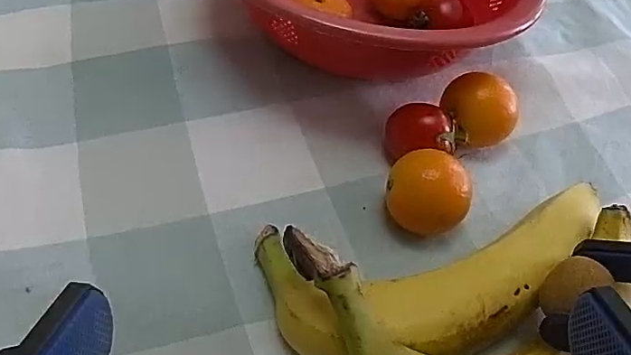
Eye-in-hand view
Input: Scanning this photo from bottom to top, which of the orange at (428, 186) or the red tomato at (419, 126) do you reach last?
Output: the red tomato
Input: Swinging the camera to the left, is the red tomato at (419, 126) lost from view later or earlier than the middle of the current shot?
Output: earlier
